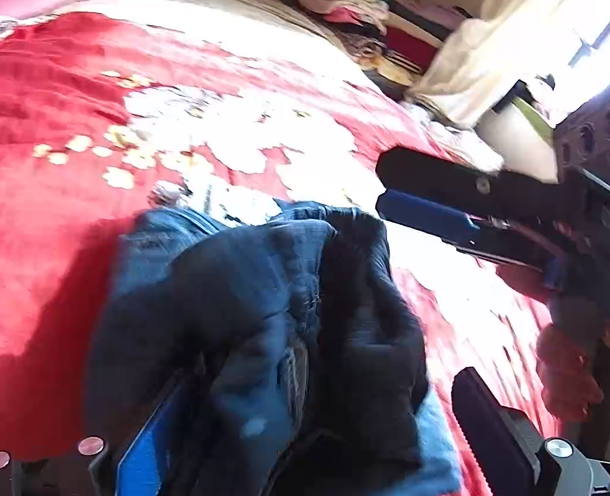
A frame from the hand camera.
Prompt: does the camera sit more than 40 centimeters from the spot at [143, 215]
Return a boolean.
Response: False

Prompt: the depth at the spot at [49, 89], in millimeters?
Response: 266

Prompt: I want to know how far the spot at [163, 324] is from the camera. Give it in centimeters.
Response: 12.9

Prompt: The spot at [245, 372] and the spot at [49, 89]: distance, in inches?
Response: 13.6

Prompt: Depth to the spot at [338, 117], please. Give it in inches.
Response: 19.9

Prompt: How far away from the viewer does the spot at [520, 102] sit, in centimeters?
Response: 160.9

